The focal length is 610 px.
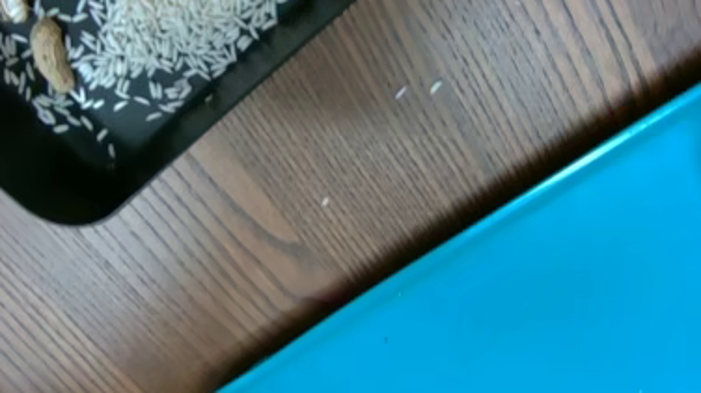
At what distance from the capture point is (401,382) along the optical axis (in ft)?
0.987

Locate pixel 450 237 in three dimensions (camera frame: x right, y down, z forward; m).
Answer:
(0.044, 0.019, 0.272)

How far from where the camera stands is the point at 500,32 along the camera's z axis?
238mm

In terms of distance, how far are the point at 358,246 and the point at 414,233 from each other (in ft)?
0.085

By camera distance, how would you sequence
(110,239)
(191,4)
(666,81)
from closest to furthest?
(191,4) → (666,81) → (110,239)

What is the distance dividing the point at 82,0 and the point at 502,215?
184 millimetres

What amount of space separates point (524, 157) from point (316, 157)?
0.088 metres

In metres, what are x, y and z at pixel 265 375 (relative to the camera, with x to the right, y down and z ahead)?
(-0.043, 0.090, 0.297)

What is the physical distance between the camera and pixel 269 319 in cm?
29.0

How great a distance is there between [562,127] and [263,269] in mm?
143

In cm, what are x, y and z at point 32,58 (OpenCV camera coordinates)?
(-12.5, -5.4, 23.5)

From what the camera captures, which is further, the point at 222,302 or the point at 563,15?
the point at 222,302

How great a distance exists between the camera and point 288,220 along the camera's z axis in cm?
26.9

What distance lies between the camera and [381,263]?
278 millimetres

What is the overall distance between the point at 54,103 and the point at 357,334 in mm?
167

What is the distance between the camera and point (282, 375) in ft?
0.980

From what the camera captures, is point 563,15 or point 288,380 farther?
point 288,380

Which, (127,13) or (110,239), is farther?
(110,239)

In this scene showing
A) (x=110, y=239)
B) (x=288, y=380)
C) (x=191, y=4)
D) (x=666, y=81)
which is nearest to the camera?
(x=191, y=4)

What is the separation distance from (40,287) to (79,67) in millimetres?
113

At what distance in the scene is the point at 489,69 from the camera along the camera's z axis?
244mm

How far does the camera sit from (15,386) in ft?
1.003

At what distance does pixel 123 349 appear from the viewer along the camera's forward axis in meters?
0.297
